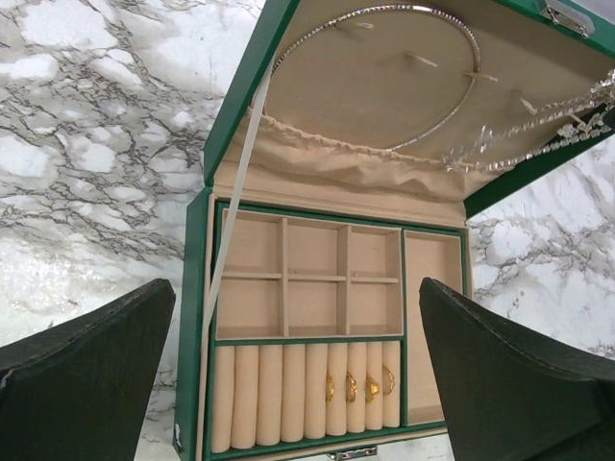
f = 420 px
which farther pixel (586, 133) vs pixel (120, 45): Pixel (120, 45)
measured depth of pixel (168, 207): 30.9 centimeters
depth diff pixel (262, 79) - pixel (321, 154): -7.2 centimeters
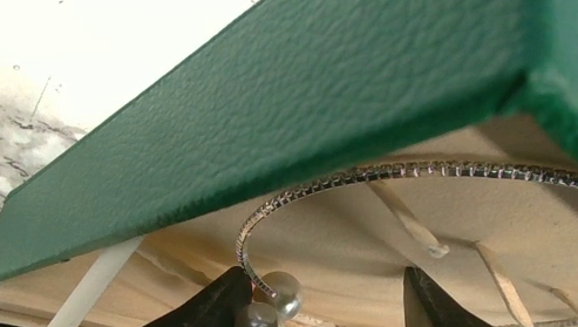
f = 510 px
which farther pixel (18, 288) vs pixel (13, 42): Pixel (13, 42)
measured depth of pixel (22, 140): 21.4 centimeters
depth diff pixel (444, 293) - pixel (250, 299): -2.8 centimeters
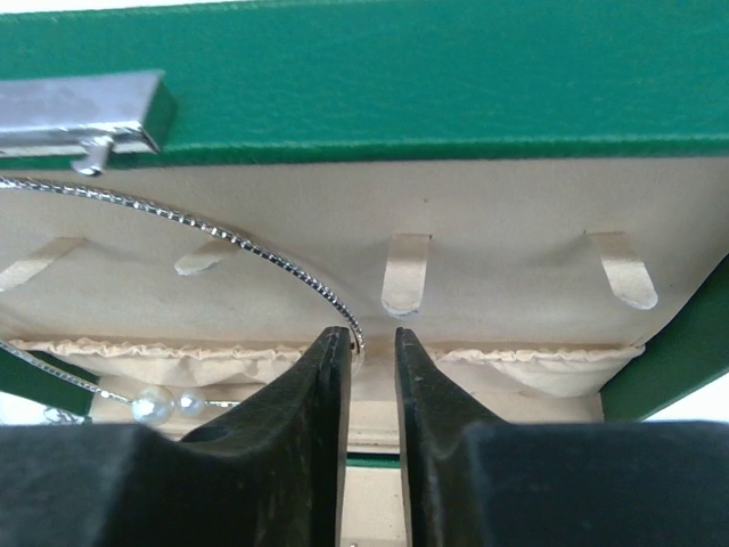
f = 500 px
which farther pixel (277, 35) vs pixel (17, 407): Pixel (17, 407)
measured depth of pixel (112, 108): 5.4 centimeters
